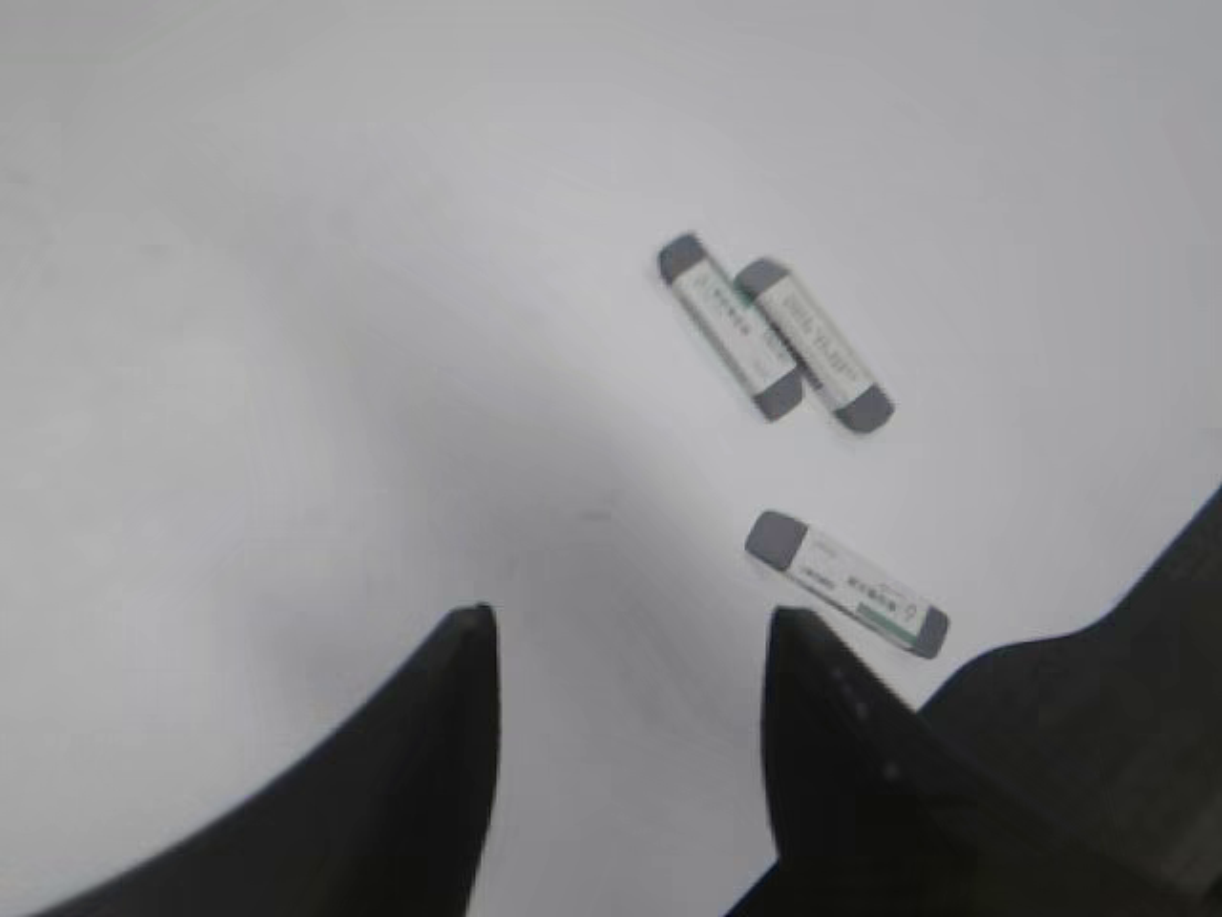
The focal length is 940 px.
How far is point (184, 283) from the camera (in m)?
0.27
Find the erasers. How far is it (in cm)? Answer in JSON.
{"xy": [730, 325], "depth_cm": 29.5}
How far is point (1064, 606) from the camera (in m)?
0.31
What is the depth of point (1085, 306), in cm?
33.7
